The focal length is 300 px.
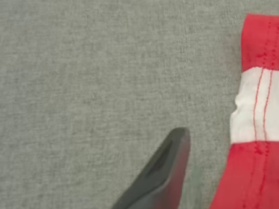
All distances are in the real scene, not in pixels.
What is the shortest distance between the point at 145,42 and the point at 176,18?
0.080 ft

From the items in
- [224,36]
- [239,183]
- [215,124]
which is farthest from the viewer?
[224,36]

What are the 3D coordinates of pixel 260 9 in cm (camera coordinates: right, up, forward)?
(7.1, 5.9, 17.3)

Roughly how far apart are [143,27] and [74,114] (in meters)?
0.062

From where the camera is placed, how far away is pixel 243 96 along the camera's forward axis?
5.45 inches

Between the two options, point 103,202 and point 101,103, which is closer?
point 103,202

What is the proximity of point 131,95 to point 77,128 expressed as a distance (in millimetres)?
29

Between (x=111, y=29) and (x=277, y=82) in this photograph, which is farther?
(x=111, y=29)

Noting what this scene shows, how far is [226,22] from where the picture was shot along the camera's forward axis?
17.1cm

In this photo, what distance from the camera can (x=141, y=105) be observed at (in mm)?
152

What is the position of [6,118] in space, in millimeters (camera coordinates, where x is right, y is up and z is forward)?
(-59, -7, 164)

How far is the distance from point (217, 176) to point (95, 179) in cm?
5.1

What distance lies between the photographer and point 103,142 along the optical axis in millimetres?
146

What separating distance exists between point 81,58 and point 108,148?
0.182ft

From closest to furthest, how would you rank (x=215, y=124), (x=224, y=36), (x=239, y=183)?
(x=239, y=183), (x=215, y=124), (x=224, y=36)

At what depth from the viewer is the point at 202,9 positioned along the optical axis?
18.1cm

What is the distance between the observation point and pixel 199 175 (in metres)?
0.128

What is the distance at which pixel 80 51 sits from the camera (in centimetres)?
17.8

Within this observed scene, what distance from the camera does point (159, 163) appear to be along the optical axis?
0.087m

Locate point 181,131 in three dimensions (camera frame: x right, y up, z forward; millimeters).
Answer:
(13, -9, 97)

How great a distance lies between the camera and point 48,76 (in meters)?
0.173

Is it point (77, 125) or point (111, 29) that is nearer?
point (77, 125)

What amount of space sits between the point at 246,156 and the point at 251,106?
2.6 cm
